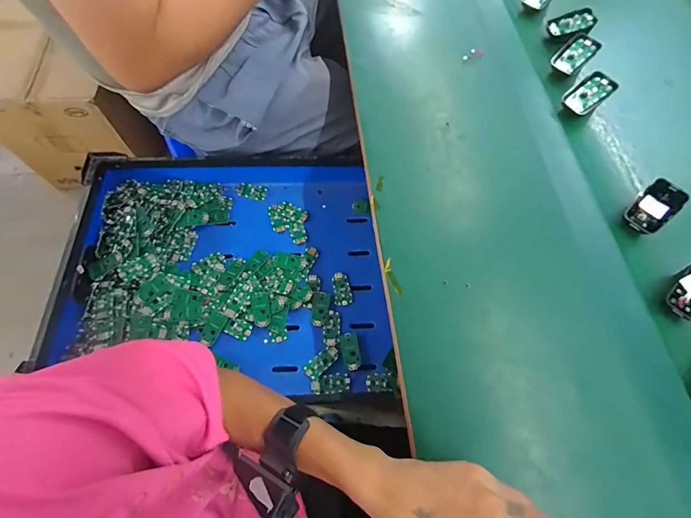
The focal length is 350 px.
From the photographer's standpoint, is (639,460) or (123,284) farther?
(123,284)

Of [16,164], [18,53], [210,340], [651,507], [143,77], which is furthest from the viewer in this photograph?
[16,164]

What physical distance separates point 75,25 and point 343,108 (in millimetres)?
408

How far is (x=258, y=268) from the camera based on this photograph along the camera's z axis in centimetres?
68.5

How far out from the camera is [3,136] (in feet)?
3.535

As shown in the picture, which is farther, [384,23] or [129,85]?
[384,23]

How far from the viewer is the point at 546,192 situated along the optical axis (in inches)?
19.18

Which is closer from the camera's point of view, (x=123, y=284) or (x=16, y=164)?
(x=123, y=284)

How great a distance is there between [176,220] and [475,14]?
68.3 cm

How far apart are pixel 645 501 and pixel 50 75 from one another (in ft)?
5.179

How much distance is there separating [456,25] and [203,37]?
0.427m

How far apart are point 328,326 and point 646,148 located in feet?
1.850

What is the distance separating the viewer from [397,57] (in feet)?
1.950

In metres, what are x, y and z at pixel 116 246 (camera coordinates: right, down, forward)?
(-0.422, -0.023, 0.653)

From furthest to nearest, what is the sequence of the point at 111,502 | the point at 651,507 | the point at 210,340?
the point at 210,340 > the point at 651,507 > the point at 111,502

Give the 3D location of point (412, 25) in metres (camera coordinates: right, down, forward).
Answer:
(0.118, -0.413, 0.626)

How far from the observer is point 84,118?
1.050 m

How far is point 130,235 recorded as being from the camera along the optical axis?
66.0 centimetres

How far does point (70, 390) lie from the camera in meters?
0.197

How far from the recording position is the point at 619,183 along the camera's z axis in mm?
492

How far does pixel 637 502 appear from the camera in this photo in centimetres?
33.5

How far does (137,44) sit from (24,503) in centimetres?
46.8

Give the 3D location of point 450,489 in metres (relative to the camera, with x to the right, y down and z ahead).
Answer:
(0.079, 0.174, 0.267)
